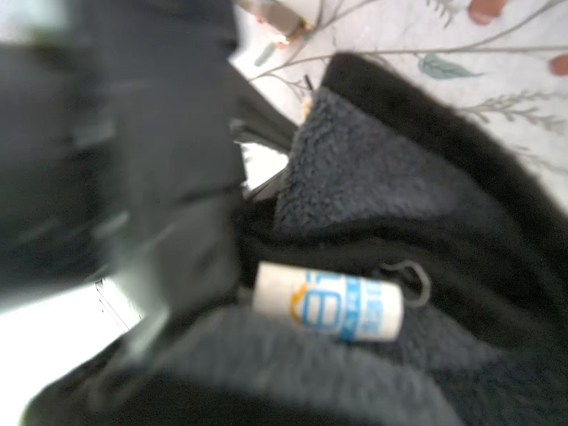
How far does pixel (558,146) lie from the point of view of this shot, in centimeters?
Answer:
8.0
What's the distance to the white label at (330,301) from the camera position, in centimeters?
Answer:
6.1
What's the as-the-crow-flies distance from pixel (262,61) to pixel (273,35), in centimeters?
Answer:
1.5
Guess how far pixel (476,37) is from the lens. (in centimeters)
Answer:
8.7
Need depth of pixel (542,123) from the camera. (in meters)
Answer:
0.081
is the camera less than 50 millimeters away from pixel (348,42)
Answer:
no
